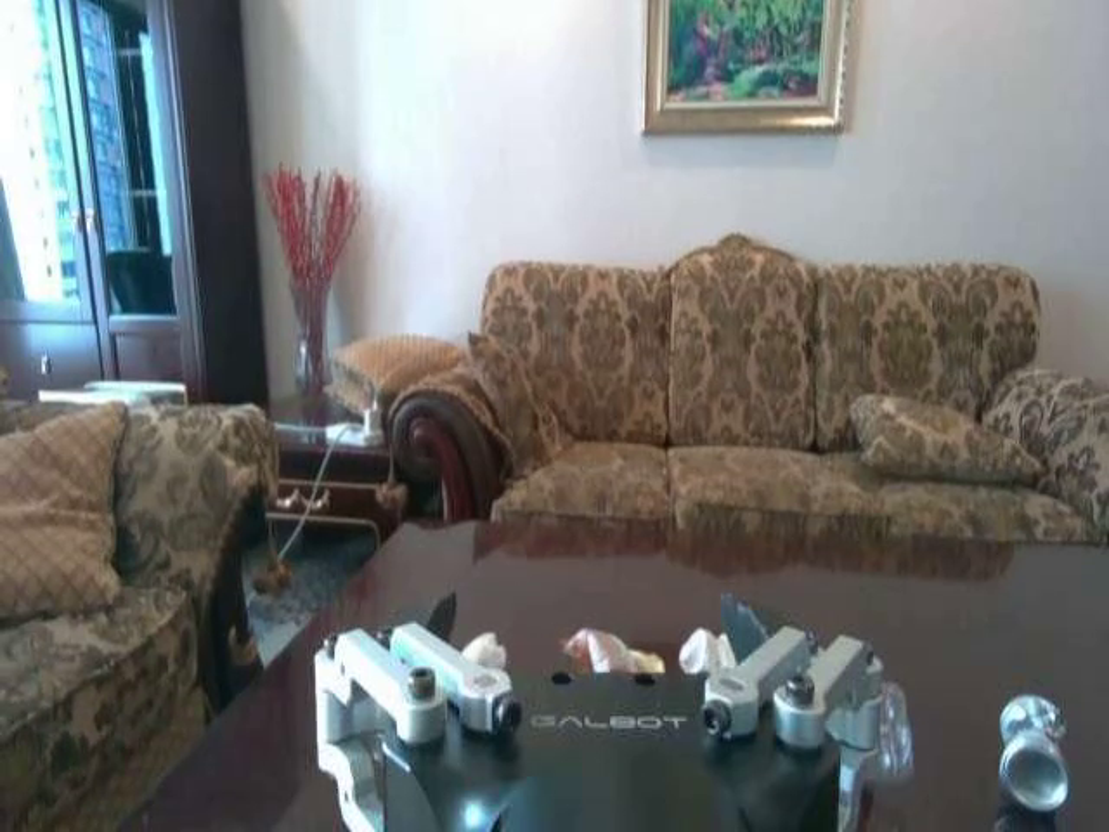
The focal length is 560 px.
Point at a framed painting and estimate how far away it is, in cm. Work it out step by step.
Pixel: (733, 65)
Endpoints: (647, 66), (844, 66)
Size in the image = 844 - 647 = 197 px
Actual size ≈ 75.8 cm
Distance = focal length * actual size / size in the image = 560 * 75.8 / 197 = 215.5 cm
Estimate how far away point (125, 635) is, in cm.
94.8
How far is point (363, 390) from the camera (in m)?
2.043
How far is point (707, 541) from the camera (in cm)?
111.1
